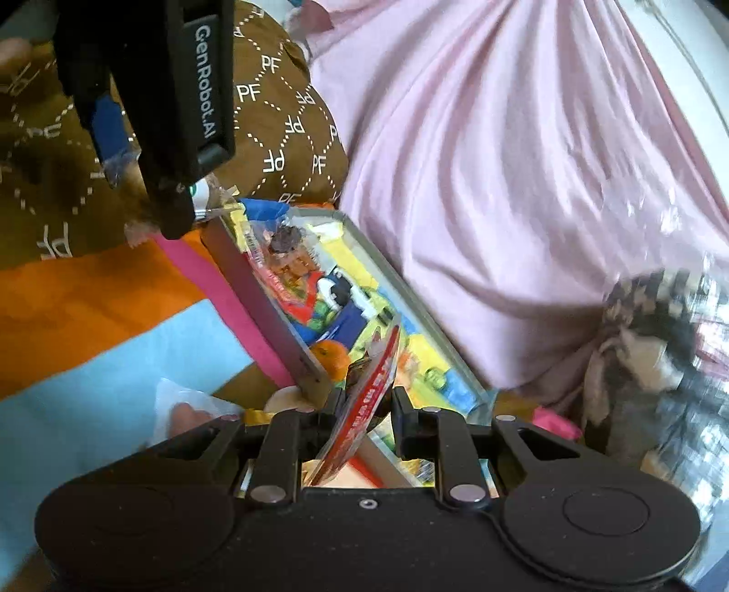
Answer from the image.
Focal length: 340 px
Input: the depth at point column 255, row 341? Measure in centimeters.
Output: 26.6 centimeters
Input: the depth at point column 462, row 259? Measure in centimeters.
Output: 55.6 centimeters
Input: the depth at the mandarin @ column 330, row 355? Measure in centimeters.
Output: 26.3 centimeters
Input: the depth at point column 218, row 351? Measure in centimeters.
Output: 23.5 centimeters
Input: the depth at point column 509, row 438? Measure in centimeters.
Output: 7.9 centimeters
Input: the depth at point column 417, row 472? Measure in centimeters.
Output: 28.2 centimeters
